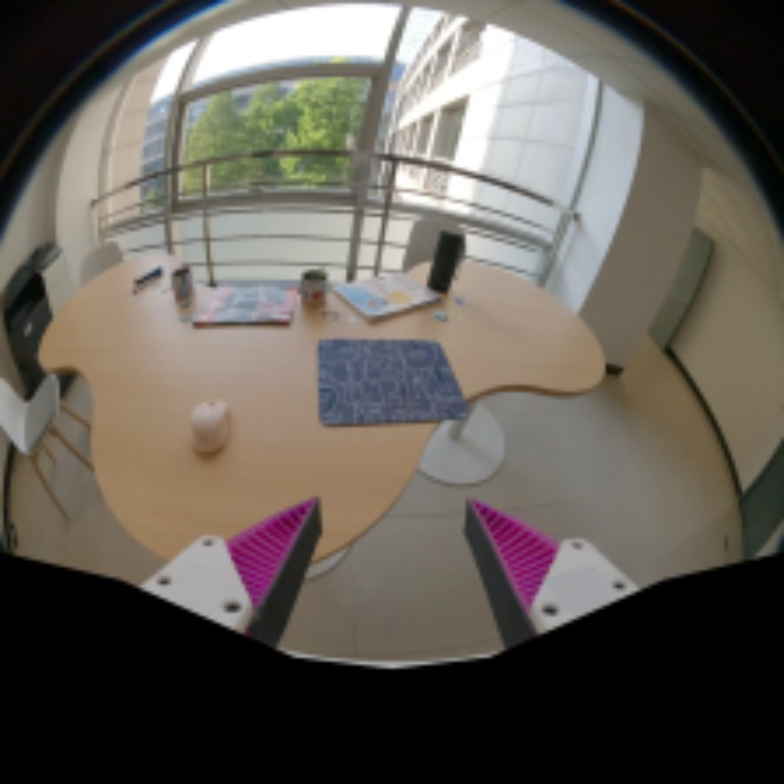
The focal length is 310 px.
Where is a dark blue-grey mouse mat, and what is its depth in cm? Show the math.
Location: (386, 379)
Edges: (320, 383), (456, 383)
Size in pixels = 456 − 320 = 136 px
Actual size ≈ 29.6 cm
Distance from the camera = focal length × actual size / size in pixels = 310 × 29.6 / 136 = 67.5 cm
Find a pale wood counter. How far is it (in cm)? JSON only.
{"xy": [211, 491], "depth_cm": 40.8}
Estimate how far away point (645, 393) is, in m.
2.17
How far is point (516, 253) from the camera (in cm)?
216.4
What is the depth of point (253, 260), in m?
2.00
